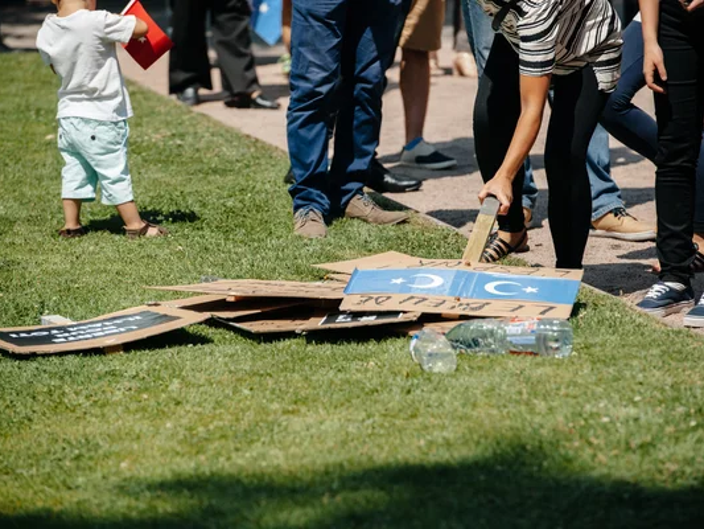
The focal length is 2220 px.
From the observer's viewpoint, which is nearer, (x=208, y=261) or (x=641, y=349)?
(x=641, y=349)

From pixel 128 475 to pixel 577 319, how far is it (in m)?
2.67

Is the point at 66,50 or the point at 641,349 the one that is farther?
the point at 66,50

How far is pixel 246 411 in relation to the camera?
6849mm

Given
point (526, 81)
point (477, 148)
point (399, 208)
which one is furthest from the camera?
point (399, 208)

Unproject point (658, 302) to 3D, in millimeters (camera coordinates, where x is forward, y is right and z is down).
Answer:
(9077, 1251, 154)

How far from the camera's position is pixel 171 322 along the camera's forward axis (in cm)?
811

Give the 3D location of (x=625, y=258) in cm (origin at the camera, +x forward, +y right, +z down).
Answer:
(1097, 135, -3)

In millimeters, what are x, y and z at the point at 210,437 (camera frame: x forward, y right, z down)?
(6514, -414, 505)

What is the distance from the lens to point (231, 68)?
65.9 ft

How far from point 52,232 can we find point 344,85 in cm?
175

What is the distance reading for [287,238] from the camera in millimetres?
11219

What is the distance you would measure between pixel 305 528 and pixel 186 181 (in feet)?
29.3

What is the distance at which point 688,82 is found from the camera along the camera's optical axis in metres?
8.87

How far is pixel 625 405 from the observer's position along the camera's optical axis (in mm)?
6620

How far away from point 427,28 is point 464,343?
7.78 m

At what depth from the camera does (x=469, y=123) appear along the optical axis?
61.1 ft

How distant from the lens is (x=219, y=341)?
8.23 m

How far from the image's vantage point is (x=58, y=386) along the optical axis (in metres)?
7.43

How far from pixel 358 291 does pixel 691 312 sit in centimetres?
140

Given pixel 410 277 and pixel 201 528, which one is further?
pixel 410 277

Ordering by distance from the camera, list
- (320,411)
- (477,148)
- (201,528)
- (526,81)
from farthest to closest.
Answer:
(477,148) → (526,81) → (320,411) → (201,528)

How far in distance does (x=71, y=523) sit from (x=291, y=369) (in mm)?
2033
